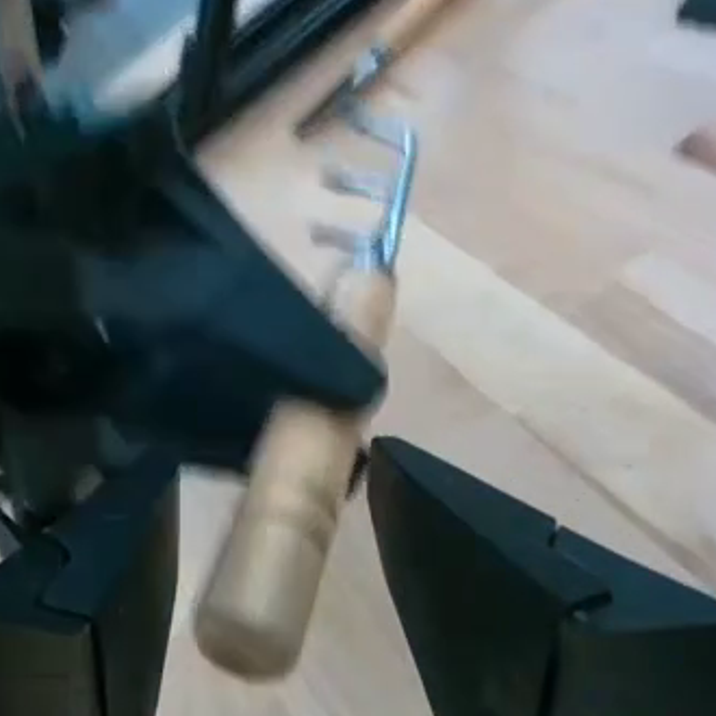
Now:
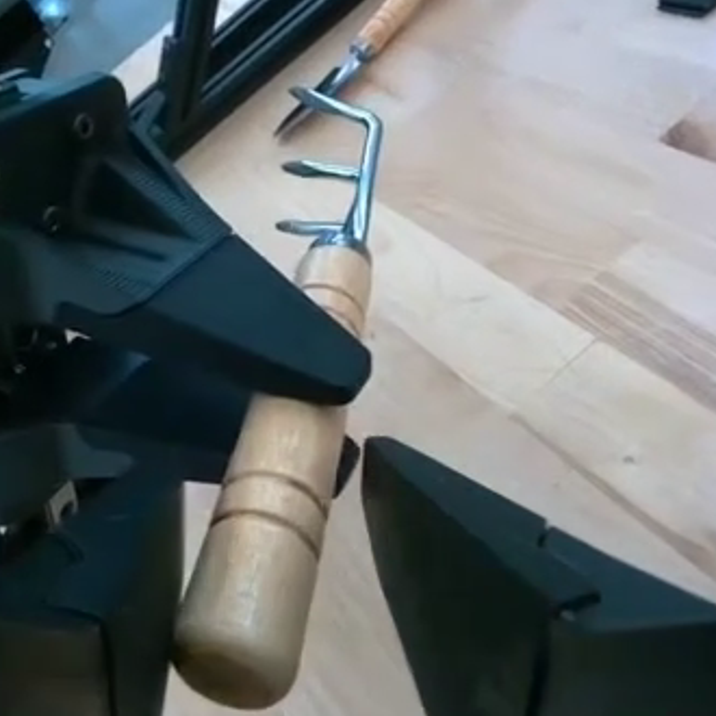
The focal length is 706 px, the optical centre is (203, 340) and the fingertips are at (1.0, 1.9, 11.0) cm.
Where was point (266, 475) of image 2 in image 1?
[284, 474]
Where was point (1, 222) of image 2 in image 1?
[58, 239]
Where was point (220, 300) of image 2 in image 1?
[252, 315]
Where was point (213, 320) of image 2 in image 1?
[246, 325]
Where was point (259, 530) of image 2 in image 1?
[276, 523]
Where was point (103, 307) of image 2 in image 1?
[146, 315]
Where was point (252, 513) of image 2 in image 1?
[272, 508]
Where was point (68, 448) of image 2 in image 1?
[103, 437]
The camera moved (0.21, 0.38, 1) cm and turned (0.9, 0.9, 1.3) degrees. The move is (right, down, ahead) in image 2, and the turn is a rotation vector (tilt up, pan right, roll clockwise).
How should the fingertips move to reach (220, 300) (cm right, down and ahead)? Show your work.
In image 1: (252, 315)
Lens distortion: small
Without the rotation = (252, 315) rotated by (-0.9, -0.9, -1.3) degrees = (240, 325)
Parallax in y = 325 - 300 = 25 px
Pixels from centre = 325 - 340 = -15 px
Depth = (focal length × move down - pixels from centre × move ahead) / parallax = (706 × 0.38 - (-15) × 1) / 25 = (268.28 - (-15)) / 25 = 283.28 / 25 = 11.3 cm
Right of the camera = (x - centre x) × depth / focal length = (220 - 203) × 11.3 / 706 = 0.3 cm
Down from the camera = (y - centre y) × depth / focal length = (300 - 340) × 11.3 / 706 = -0.6 cm
Offset = (right, down, depth) - fingertips = (0.3, -0.6, 11.3) - (1.0, 1.9, 11.0) = (-0.7, -2.5, 0.3) cm
Would closing now pinch that exact spot? no
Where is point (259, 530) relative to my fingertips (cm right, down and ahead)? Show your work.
In image 1: (276, 523)
Lens distortion: small
Without the rotation = (276, 523) rotated by (-0.9, -0.9, -1.3) degrees = (269, 533)
Parallax in x = 269 - 259 = 10 px
Pixels from centre = 269 - 203 = 66 px
Depth = (focal length × move right - pixels from centre × move ahead) / parallax = (706 × 0.21 - 66 × 1) / 10 = (148.26 - 66) / 10 = 82.26 / 10 = 8.2 cm
Right of the camera = (x - centre x) × depth / focal length = (259 - 203) × 8.2 / 706 = 0.7 cm
Down from the camera = (y - centre y) × depth / focal length = (530 - 340) × 8.2 / 706 = 2.2 cm
Offset = (right, down, depth) - fingertips = (0.7, 2.2, 8.2) - (1.0, 1.9, 11.0) = (-0.3, 0.3, -2.8) cm
Would closing now pinch that exact spot? maybe
